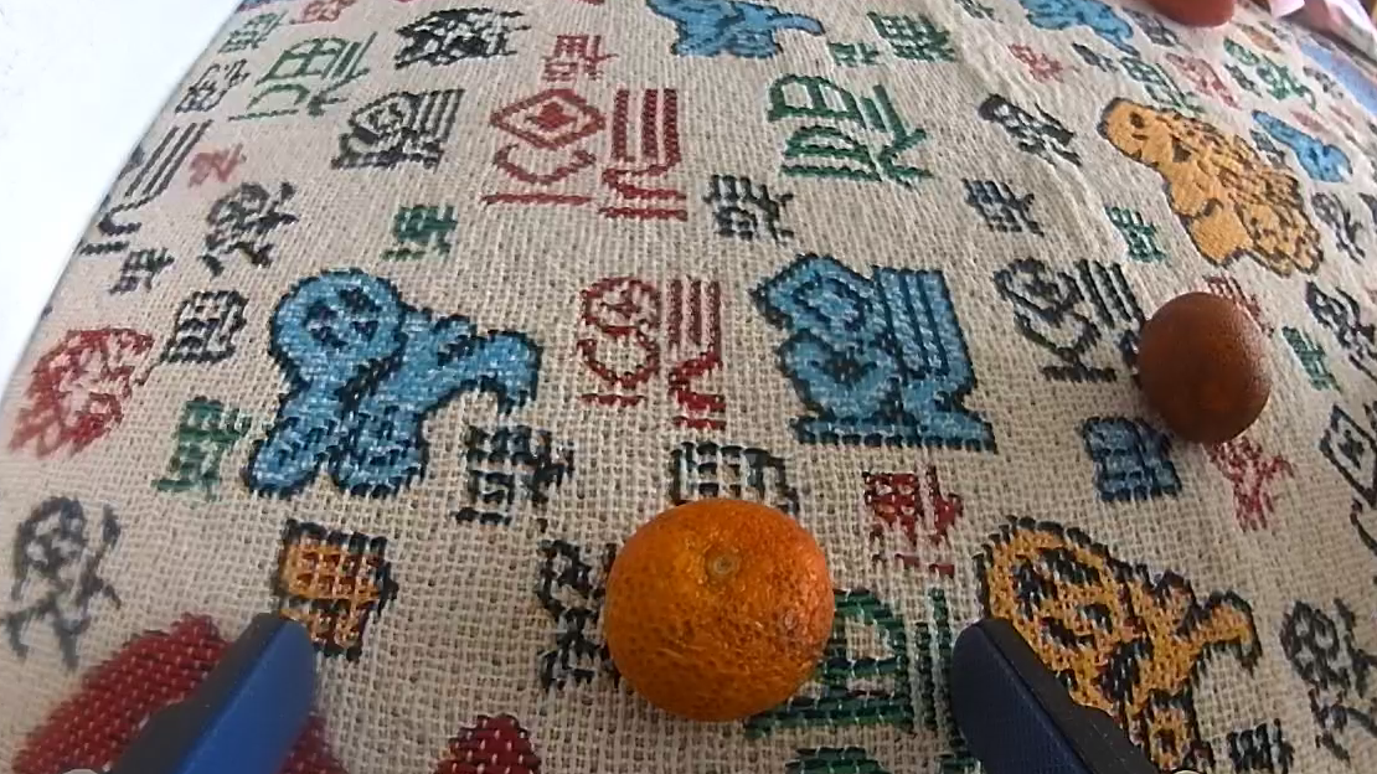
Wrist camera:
<question>If you subtract the horizontal image position of the bright orange tangerine at 721,612 from that of the darker orange at 1201,362, measured from the left edge, is the result positive?</question>
<answer>yes</answer>
<question>From the camera's view, a person staring at the bright orange tangerine at 721,612 hears 'look at the darker orange at 1201,362'. Which way do they turn, right or left?</question>
<answer>right</answer>
<question>If this photo were turned upside down, which would then appear higher in it: the bright orange tangerine at 721,612 or the darker orange at 1201,362?</question>
<answer>the bright orange tangerine</answer>
